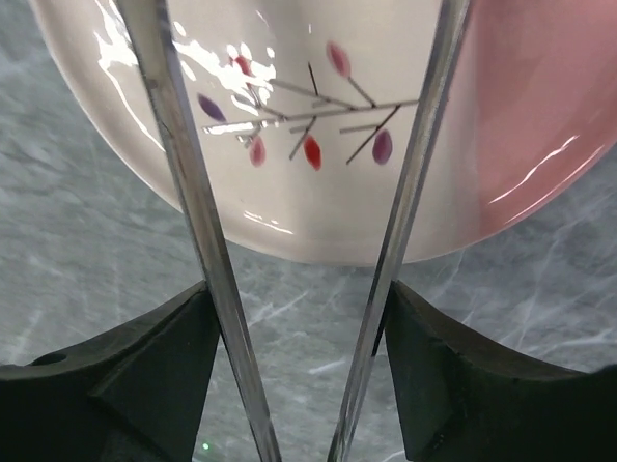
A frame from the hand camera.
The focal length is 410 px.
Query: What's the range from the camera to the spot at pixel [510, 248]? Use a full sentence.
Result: From the viewpoint of this photo, the spot at pixel [510, 248] is 6.3 inches away.
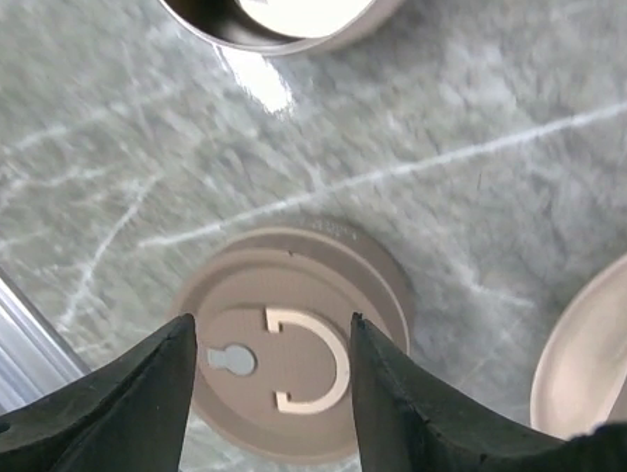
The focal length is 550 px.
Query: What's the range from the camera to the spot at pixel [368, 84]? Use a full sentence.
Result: From the viewpoint of this photo, the spot at pixel [368, 84] is 10.6 inches away.
